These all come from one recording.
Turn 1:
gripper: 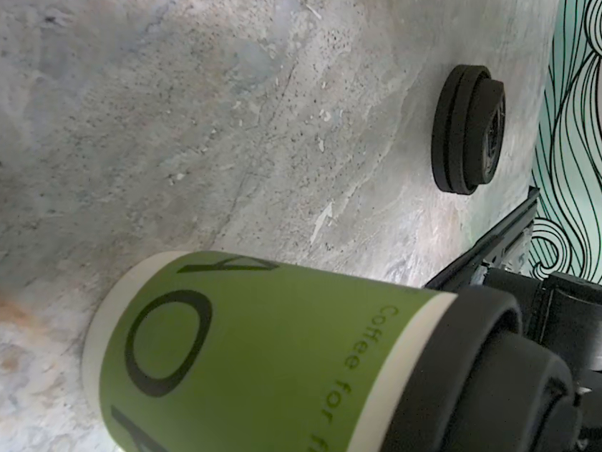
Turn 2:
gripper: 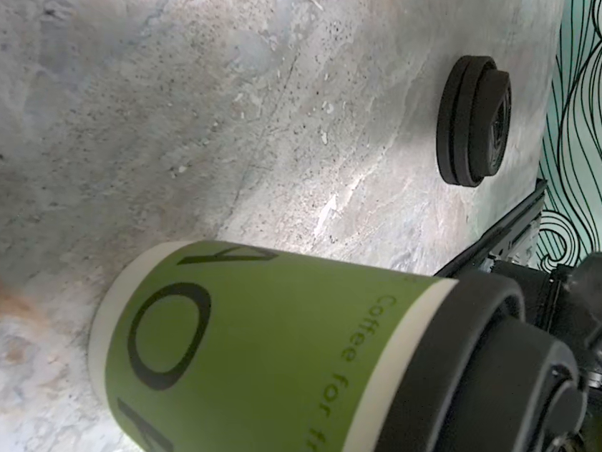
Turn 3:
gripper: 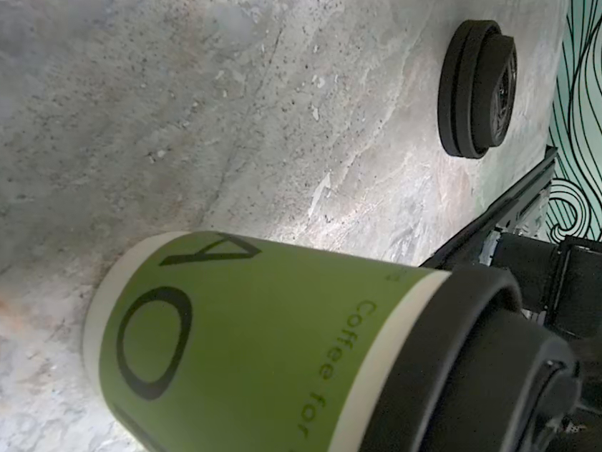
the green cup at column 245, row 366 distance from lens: 4.2 inches
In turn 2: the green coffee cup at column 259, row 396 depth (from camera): 4.2 inches
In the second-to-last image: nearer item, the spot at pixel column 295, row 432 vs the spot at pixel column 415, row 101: The spot at pixel column 295, row 432
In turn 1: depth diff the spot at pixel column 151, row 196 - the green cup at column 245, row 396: 2.0 inches
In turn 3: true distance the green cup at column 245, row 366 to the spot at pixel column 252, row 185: 3.9 inches
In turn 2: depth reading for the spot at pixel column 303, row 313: 4.5 inches
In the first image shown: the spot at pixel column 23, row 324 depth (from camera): 5.4 inches
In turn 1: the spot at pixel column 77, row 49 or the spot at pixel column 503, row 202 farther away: The spot at pixel column 503, row 202
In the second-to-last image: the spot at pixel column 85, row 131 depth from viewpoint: 5.5 inches
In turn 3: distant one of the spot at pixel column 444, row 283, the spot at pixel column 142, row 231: The spot at pixel column 142, row 231
